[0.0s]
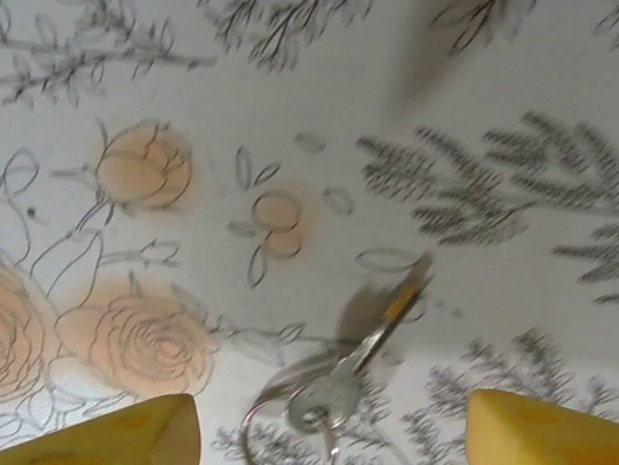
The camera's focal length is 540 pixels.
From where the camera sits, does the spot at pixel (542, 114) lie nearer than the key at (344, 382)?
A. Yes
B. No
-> A
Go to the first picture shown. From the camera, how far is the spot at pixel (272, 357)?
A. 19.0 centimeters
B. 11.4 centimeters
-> B
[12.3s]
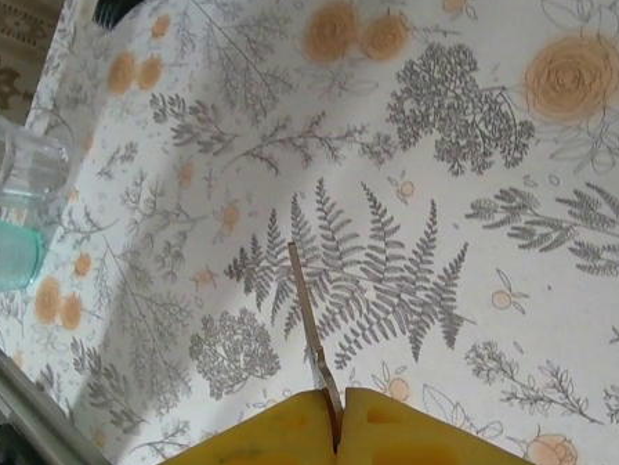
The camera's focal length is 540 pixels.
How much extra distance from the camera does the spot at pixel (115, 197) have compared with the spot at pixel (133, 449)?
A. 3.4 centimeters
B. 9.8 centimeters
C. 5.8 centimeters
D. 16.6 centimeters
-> C
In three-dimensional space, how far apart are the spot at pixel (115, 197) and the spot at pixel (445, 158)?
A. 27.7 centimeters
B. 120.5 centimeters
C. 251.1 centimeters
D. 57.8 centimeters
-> A
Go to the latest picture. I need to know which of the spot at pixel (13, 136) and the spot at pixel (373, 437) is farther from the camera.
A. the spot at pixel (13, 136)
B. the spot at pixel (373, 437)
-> A
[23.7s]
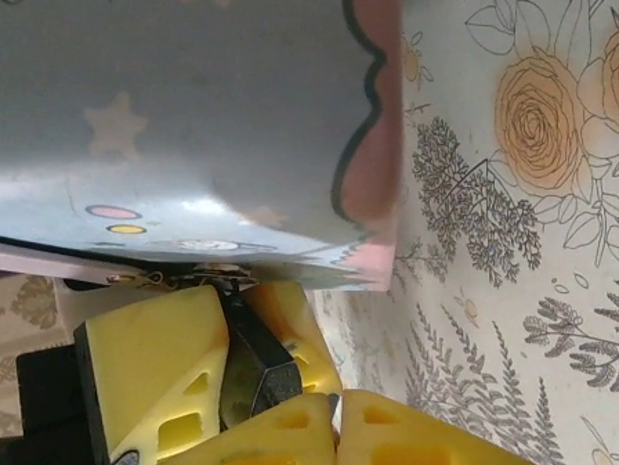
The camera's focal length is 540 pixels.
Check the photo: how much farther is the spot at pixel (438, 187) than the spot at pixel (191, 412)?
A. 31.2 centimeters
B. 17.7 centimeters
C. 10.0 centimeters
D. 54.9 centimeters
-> C
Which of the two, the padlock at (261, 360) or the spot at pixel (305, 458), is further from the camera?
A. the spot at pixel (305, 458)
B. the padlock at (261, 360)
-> B
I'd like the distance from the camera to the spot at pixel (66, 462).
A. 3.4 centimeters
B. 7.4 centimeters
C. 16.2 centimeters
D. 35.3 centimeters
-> C
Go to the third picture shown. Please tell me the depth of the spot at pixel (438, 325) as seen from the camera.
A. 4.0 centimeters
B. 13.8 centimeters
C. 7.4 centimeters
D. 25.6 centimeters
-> D
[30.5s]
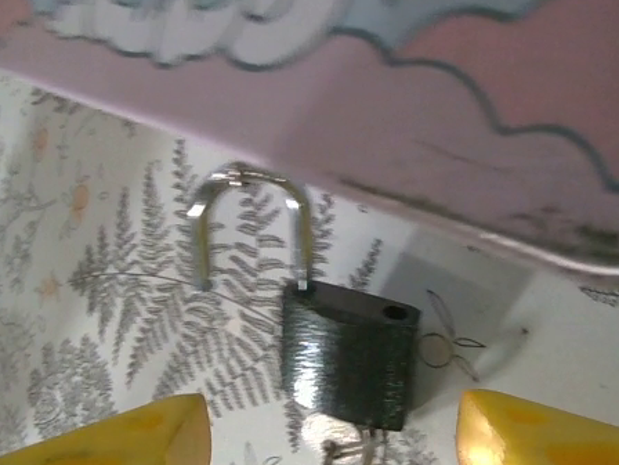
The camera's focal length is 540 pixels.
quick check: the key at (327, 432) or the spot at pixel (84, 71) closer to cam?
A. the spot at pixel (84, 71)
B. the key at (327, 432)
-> A
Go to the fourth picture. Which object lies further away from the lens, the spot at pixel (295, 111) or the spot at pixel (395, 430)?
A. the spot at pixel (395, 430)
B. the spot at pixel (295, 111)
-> A
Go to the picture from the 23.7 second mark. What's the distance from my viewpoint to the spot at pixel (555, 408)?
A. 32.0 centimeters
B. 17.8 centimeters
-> B
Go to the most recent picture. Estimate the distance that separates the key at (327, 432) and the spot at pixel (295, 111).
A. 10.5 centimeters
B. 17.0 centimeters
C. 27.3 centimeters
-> A
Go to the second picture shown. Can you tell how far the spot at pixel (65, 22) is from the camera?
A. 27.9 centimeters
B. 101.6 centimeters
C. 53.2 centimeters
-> C
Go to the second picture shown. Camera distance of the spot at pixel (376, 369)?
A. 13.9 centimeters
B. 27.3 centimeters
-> B
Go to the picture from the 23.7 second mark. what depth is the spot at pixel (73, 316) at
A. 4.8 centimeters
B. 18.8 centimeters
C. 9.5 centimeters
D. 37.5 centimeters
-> B
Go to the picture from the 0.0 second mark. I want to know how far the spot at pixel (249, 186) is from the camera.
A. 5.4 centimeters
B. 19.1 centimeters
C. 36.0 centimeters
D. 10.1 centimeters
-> D
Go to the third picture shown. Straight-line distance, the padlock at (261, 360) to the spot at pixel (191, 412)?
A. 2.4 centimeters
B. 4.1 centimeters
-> A
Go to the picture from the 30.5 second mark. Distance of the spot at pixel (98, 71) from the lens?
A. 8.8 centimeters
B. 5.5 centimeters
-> A
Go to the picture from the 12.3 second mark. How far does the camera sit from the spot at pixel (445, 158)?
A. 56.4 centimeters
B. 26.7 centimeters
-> B
